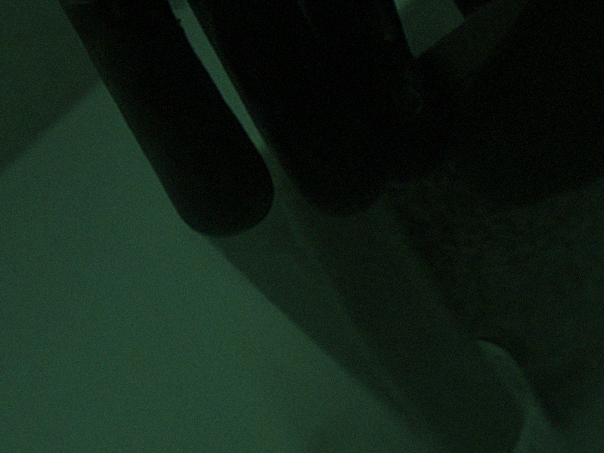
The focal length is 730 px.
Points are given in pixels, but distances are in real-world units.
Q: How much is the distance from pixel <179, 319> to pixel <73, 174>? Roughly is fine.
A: 27 centimetres.
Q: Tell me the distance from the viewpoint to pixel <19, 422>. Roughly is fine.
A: 43 centimetres.
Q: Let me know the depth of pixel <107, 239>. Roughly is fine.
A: 52 centimetres.
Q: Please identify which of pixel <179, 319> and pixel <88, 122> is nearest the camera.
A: Pixel <179, 319>.
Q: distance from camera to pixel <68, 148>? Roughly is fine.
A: 68 centimetres.
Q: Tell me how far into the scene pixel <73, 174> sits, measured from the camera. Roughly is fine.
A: 63 centimetres.
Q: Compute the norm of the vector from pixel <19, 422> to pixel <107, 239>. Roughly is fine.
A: 13 centimetres.
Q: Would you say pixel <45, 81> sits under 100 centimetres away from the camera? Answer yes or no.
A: Yes.
